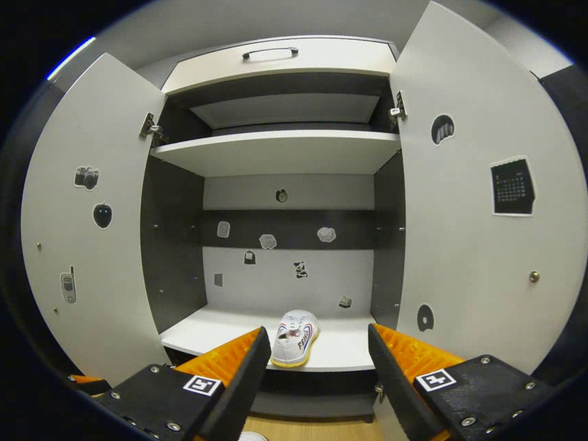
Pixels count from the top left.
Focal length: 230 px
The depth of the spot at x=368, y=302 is 56.8 cm.
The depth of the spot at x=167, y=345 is 35.5 cm.
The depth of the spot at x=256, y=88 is 38.8 cm.
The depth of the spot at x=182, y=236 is 53.3 cm.
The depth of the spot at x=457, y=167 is 16.0 cm.
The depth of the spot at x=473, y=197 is 13.9 cm.
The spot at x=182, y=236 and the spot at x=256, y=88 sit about 44.8 cm from each other.
